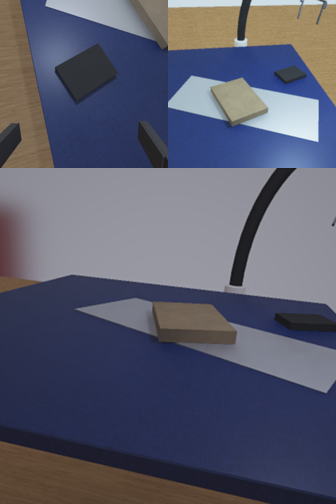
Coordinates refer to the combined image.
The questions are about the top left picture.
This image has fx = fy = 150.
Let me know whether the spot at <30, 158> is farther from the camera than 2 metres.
No
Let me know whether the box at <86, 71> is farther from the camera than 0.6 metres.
No
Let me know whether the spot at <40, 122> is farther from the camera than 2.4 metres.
No
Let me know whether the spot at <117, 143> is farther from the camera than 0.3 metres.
Yes
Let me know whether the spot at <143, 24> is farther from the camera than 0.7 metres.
No
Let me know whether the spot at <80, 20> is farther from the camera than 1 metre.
No
